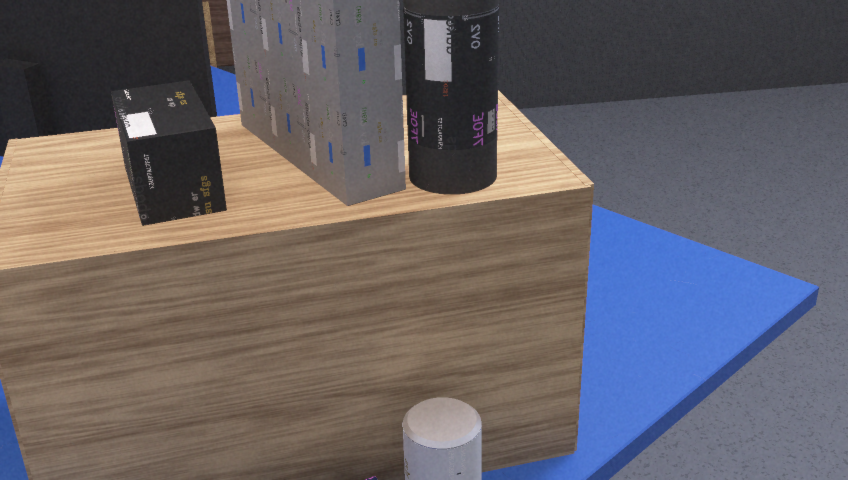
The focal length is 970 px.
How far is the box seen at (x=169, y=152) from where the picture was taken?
~75.0 cm
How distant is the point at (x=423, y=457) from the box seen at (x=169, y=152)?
~31.7 cm
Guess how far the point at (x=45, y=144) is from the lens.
~92.6 cm
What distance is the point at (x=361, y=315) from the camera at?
~81.3 cm
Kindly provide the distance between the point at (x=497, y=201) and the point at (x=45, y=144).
~44.5 cm
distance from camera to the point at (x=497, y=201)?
~79.7 cm
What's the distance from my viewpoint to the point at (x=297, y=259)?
~77.3 cm
